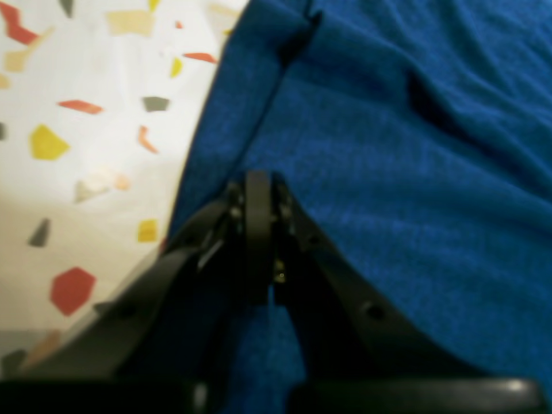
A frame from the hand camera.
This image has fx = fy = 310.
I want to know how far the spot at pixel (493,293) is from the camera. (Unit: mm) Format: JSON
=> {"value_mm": 129}
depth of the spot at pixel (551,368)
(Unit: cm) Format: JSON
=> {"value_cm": 12.8}
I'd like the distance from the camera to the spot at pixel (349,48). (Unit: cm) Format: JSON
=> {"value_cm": 13.5}
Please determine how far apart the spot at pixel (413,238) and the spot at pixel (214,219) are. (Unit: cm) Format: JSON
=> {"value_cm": 8.1}
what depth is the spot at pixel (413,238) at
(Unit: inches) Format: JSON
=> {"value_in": 5.0}
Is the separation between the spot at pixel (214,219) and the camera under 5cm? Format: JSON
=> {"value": false}
